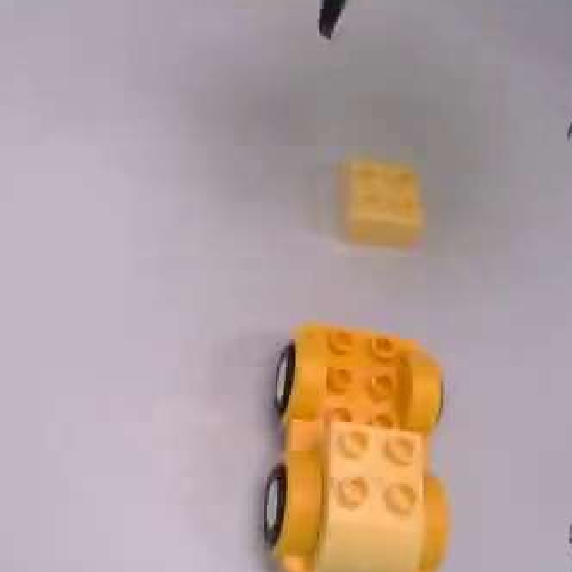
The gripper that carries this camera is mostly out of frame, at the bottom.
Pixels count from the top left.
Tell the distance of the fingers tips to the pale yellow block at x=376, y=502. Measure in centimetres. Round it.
approximately 13 centimetres

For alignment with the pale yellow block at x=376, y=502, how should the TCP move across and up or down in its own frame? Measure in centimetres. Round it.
4 centimetres to the right; 8 centimetres down

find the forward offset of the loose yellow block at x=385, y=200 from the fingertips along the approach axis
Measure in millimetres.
approximately 231 millimetres

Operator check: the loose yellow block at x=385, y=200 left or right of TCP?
right

